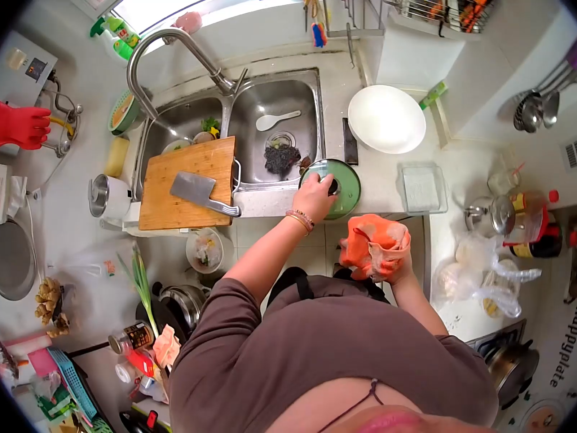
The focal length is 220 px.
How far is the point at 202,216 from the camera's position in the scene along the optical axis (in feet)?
2.033

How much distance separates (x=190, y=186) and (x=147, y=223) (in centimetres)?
21.4

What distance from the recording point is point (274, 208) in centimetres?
60.4

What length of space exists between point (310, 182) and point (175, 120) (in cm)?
86.6

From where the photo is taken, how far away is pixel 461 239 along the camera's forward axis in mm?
446

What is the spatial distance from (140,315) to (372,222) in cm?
95.9

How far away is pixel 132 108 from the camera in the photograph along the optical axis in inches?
24.91

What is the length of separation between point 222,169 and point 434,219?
633mm

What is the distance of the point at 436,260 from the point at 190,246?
125.7 cm

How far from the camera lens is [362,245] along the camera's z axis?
0.467 m

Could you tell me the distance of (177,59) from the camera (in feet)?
2.283

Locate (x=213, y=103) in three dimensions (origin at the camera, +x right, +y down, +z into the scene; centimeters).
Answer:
(-33.2, -49.0, 83.9)

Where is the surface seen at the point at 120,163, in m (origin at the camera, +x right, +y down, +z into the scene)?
(-0.723, -0.224, 0.731)

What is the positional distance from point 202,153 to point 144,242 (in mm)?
696

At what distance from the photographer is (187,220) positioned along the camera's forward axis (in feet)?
2.052

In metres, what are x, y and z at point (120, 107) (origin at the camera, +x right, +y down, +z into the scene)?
(-0.759, -0.480, 0.693)

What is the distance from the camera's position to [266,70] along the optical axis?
0.675 metres

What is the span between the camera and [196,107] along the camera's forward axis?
0.879m
